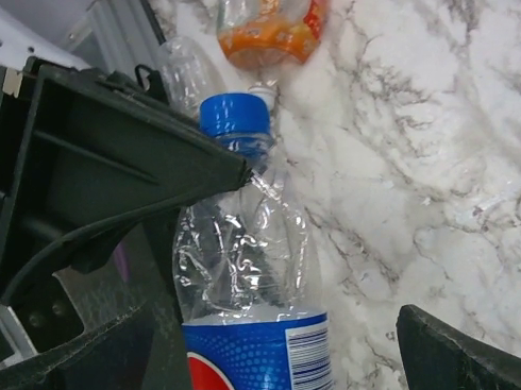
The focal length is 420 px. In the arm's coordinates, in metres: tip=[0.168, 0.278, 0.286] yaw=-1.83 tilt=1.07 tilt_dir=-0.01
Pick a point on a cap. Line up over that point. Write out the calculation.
Cap: at (240, 112)
Where the gripper would land: (284, 312)
Error right in the image: about -0.015 m
Error up in the image: about 0.081 m
Image right, in the arm's axes = (cos(yaw), sin(yaw)) = (cos(-1.83), sin(-1.83)) = (-0.256, -0.967)
Image up, in the arm's axes = (-sin(yaw), cos(yaw)) = (0.967, -0.256)
Move = error right * image right + error up * image up = -0.015 * (-0.256, -0.967) + 0.081 * (0.967, -0.256) = (0.082, -0.006) m
Target = tip + move = (0.168, 0.278) + (0.082, -0.006) = (0.250, 0.272) m
Length of the move = sqrt(0.082^2 + (-0.006)^2) = 0.082 m
Lined up to begin with (within 0.02 m)? 0.082 >= 0.02, so no
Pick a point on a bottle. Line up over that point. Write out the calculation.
Bottle: at (259, 32)
Where the gripper would land: (284, 312)
Error right in the image: about -0.124 m
Error up in the image: about 0.295 m
Image right, in the arm's axes = (cos(yaw), sin(yaw)) = (cos(-1.83), sin(-1.83)) = (-0.256, -0.967)
Image up, in the arm's axes = (-sin(yaw), cos(yaw)) = (0.967, -0.256)
Move = error right * image right + error up * image up = -0.124 * (-0.256, -0.967) + 0.295 * (0.967, -0.256) = (0.317, 0.044) m
Target = tip + move = (0.168, 0.278) + (0.317, 0.044) = (0.485, 0.322) m
Length of the move = sqrt(0.317^2 + 0.044^2) = 0.320 m
Lined up to begin with (within 0.02 m)? 0.320 >= 0.02, so no
